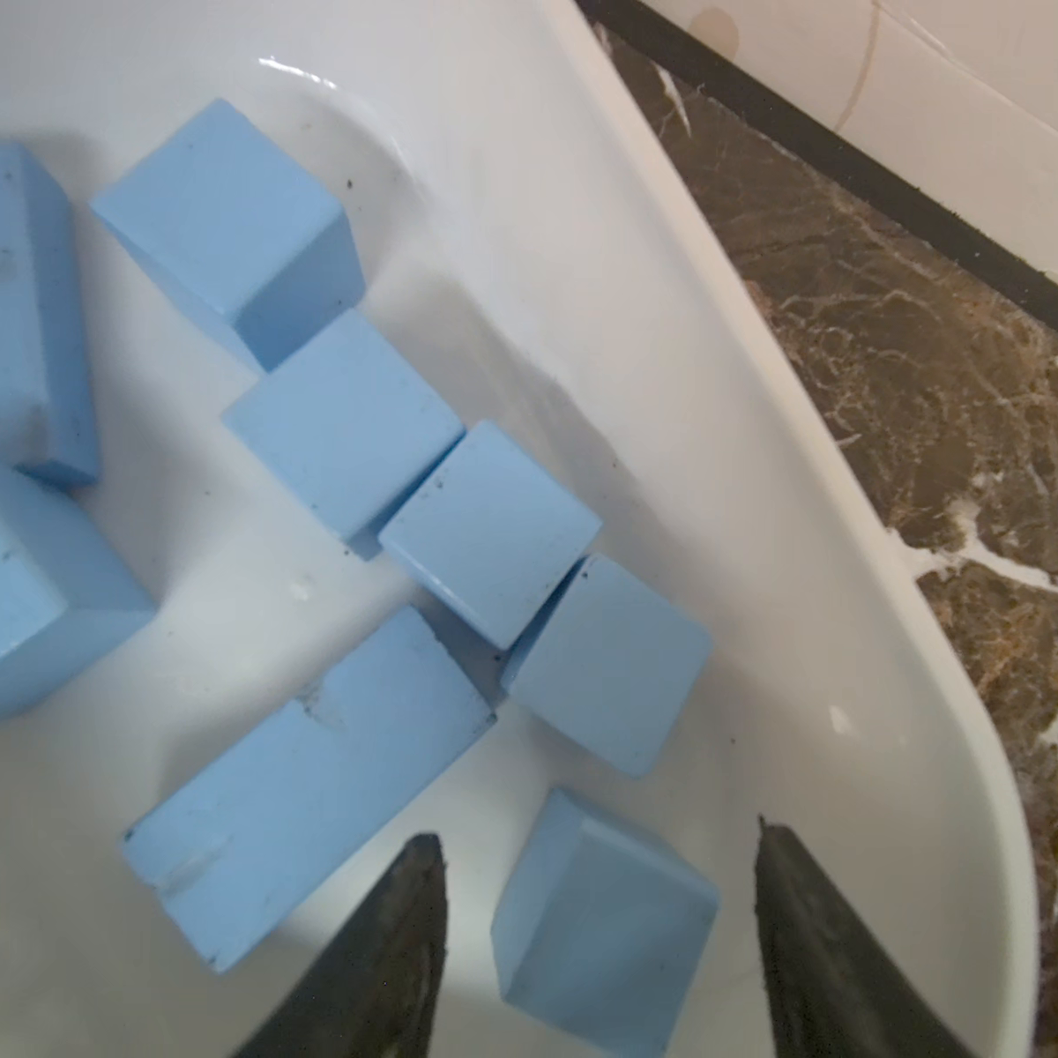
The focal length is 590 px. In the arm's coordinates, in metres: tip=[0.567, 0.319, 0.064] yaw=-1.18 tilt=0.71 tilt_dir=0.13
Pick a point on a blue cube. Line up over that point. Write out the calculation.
Blue cube: pixel (599, 924)
Going straight down, the gripper lands at: (566, 812)
Offset right in the picture ≈ 0.002 m
Offset up in the picture ≈ -0.012 m
Picture right, in the arm's axes = (cos(yaw), sin(yaw)) = (cos(-1.18), sin(-1.18)) = (0.381, -0.925)
Picture up, in the arm's axes = (-sin(yaw), cos(yaw)) = (0.925, 0.381)
Move = offset right × picture right + offset up × picture up = 0.002 × (0.381, -0.925) + (-0.012) × (0.925, 0.381) = (-0.010, -0.006) m
Target = tip + move = (0.567, 0.319) + (-0.010, -0.006) = (0.557, 0.313) m
Distance to move = √((-0.010)² + (-0.006)²) = 0.012 m
Lined up before the move (within 0.02 m)? 0.012 < 0.02, so yes
